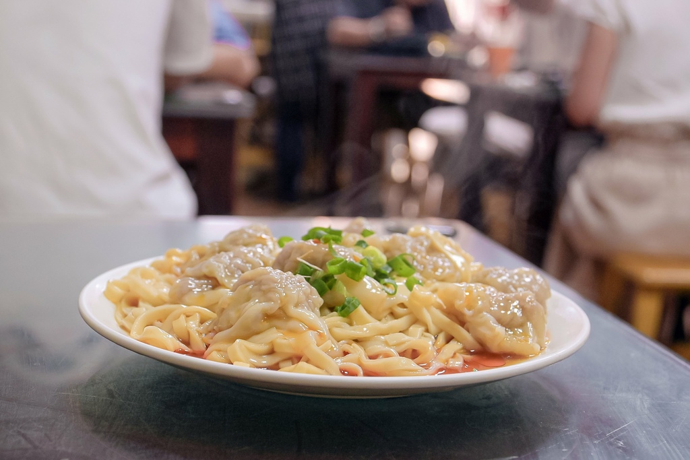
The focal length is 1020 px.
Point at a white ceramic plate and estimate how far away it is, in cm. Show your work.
Location: (335, 386)
Endpoints: (83, 317), (569, 355)
Apparent size = √((569 - 83)² + (355 - 317)²) = 487 px
Real size ≈ 21.5 cm
Depth = focal length · real size / apparent size = 1020 · 21.5 / 487 = 45.0 cm
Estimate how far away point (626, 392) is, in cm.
49.3
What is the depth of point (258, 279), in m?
0.469
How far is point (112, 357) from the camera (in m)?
0.494
